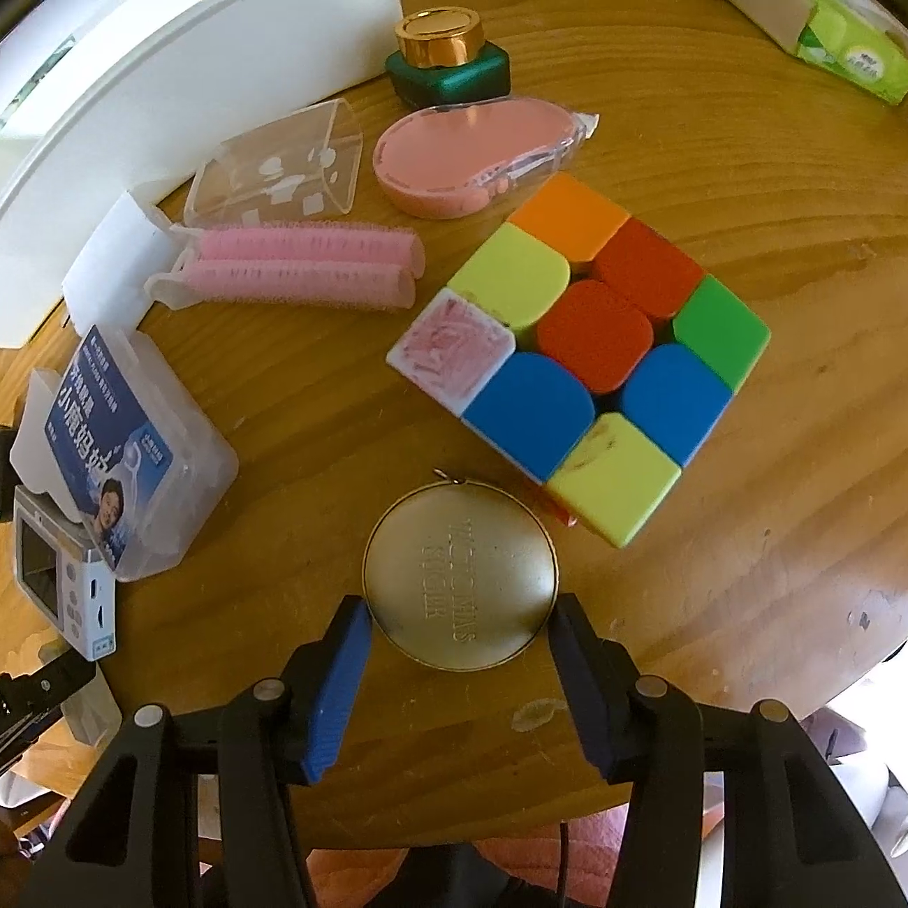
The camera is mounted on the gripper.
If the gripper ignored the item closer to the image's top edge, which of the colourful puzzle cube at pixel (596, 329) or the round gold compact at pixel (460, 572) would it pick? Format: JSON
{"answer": "the round gold compact"}
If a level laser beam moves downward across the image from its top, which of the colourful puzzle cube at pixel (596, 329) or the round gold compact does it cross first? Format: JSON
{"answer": "the colourful puzzle cube"}
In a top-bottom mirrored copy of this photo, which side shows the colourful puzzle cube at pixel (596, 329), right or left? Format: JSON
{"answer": "right"}
